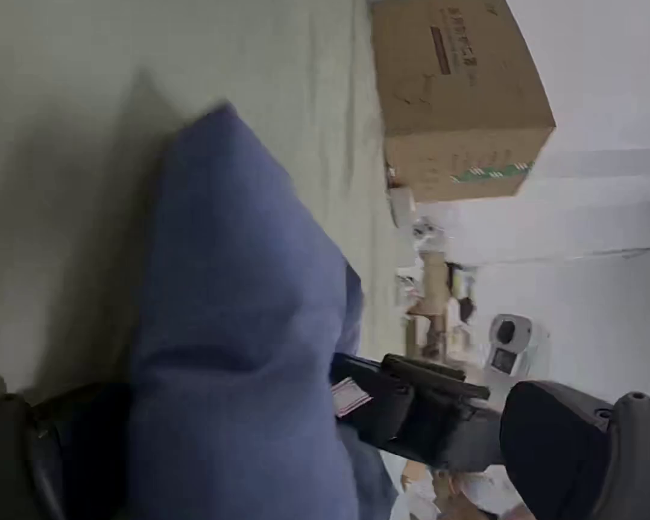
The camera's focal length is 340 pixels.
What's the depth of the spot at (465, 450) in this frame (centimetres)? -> ~15.0 cm
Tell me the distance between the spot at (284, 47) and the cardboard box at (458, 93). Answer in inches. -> ~32.6 in
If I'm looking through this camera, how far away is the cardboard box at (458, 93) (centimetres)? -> ~84.4 cm
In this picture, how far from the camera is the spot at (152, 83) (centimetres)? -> ~9.2 cm
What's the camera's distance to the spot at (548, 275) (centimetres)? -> ~308.9 cm
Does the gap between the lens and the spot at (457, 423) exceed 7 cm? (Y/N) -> Y
